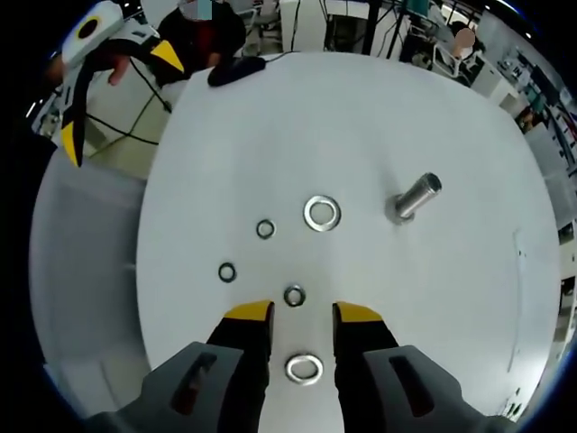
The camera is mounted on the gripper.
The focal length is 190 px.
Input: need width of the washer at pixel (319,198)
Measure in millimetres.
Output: ~34 mm
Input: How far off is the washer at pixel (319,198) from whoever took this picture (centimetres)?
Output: ~18.4 cm
